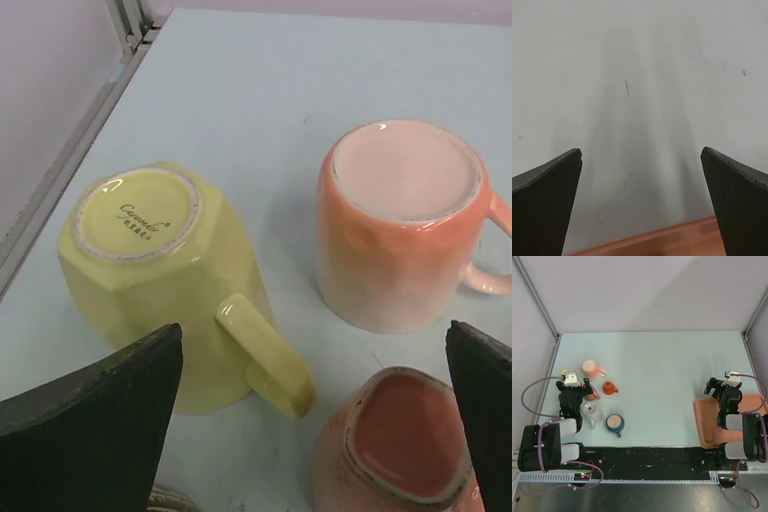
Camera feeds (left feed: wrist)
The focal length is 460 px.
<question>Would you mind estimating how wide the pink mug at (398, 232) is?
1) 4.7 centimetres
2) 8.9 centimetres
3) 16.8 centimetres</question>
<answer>2) 8.9 centimetres</answer>
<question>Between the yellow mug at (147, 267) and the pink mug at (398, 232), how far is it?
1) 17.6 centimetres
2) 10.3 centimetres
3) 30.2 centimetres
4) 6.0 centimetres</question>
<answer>2) 10.3 centimetres</answer>
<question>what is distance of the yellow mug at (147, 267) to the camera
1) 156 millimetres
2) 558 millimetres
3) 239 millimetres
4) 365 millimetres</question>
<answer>1) 156 millimetres</answer>
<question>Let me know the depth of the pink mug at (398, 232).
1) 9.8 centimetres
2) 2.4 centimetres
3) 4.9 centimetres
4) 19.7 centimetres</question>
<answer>4) 19.7 centimetres</answer>
